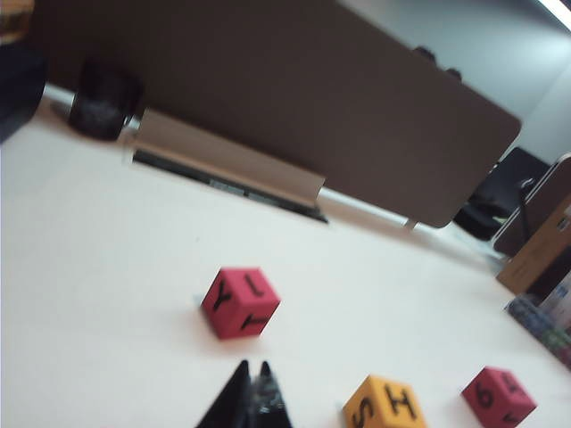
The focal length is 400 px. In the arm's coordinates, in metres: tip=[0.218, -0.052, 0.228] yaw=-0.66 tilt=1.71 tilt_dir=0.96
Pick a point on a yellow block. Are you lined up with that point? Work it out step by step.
Yellow block: at (384, 403)
Spot straight below the gripper: below the picture
Error right in the picture ~ 0.170 m
Error up in the picture ~ 0.205 m
Picture right, in the arm's axes = (cos(yaw), sin(yaw)) = (cos(-0.66), sin(-0.66)) = (0.790, -0.613)
Picture up, in the arm's axes = (-sin(yaw), cos(yaw)) = (0.613, 0.790)
Move = error right * picture right + error up * picture up = 0.170 * (0.790, -0.613) + 0.205 * (0.613, 0.790) = (0.260, 0.058) m
Target = tip + move = (0.218, -0.052) + (0.260, 0.058) = (0.478, 0.006) m
Distance to move = sqrt(0.260**2 + 0.058**2) = 0.266 m
Lined up (within 0.02 m)? 0.266 >= 0.02, so no
